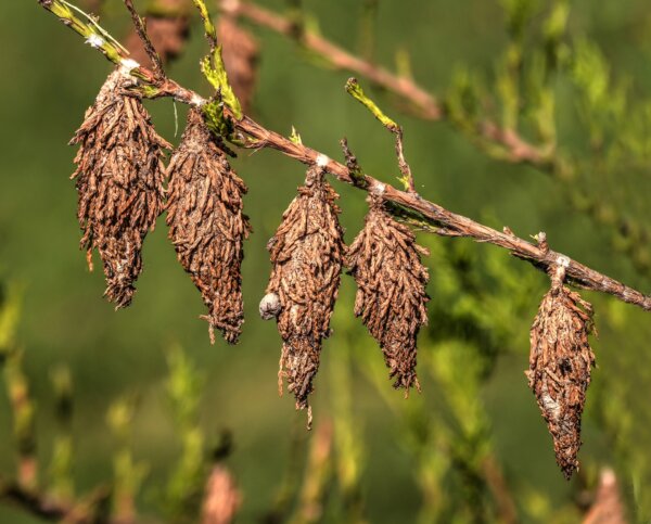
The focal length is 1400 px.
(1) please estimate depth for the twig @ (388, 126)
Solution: The twig @ (388, 126) sits about 25 cm away.
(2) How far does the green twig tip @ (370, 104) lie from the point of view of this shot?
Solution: About 25 cm.
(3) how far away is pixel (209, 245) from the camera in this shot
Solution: The camera is 24 cm from pixel (209, 245).
